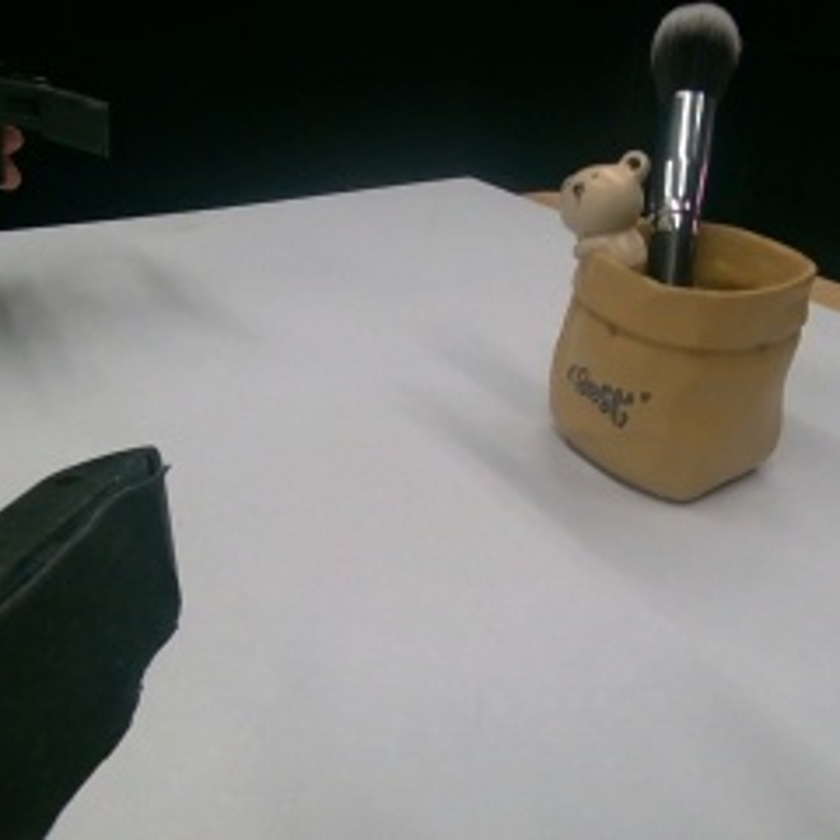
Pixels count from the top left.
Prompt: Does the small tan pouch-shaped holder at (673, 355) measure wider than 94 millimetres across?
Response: no

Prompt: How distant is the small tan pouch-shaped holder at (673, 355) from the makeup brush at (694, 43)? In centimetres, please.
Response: 12.0 centimetres

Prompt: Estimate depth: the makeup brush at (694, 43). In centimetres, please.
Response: 27.0 centimetres

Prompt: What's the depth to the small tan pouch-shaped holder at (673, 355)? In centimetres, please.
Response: 23.6 centimetres

